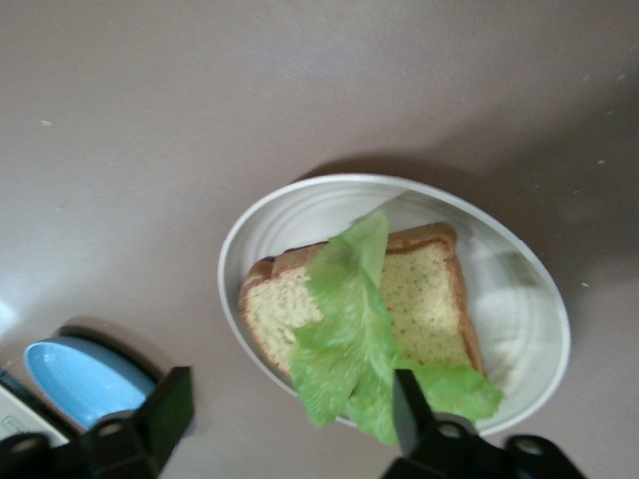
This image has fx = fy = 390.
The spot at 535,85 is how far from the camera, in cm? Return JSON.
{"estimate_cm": 15.4}

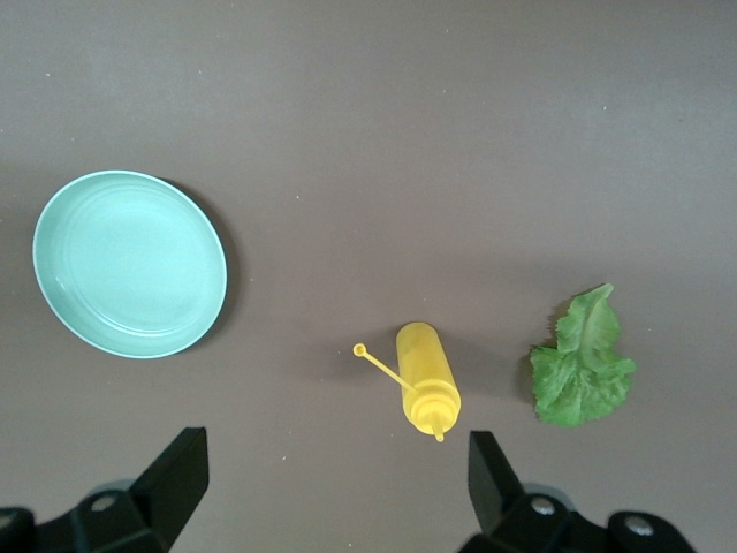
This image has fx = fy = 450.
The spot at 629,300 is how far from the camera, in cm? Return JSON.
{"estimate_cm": 48.7}

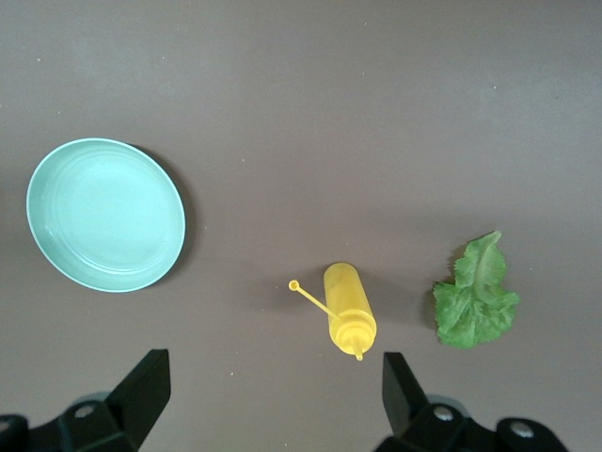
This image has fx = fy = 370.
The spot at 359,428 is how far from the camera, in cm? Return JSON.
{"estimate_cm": 56.7}

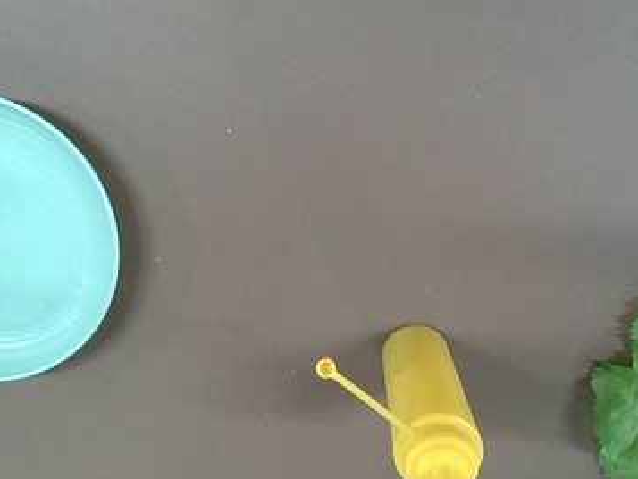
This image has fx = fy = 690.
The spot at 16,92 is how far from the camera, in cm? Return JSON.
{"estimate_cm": 46.5}

